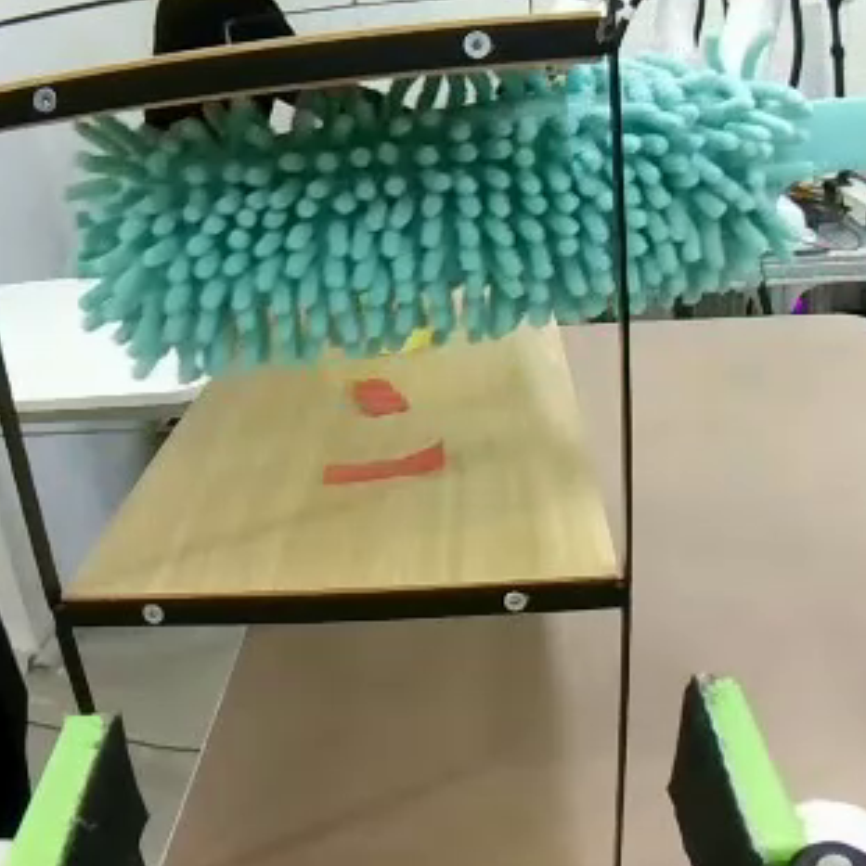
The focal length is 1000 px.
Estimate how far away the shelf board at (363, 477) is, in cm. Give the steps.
Physical size ≈ 19.5 cm
Endpoints: (134, 490), (588, 466)
Apparent size = √((588 − 134)² + (490 − 466)²) = 455 px
Depth = focal length × physical size / apparent size = 1000 × 19.5 / 455 = 42.9 cm
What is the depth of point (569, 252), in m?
0.329
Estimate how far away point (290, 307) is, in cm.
33.6
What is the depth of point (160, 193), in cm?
32.6
